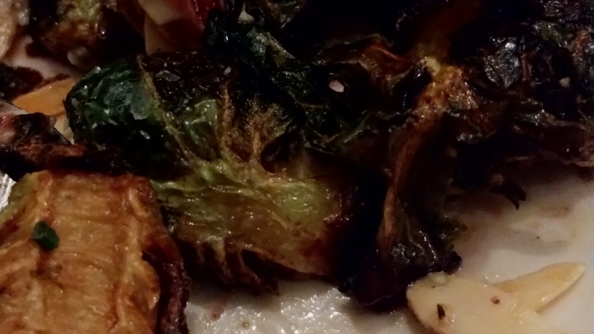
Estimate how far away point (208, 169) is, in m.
0.113
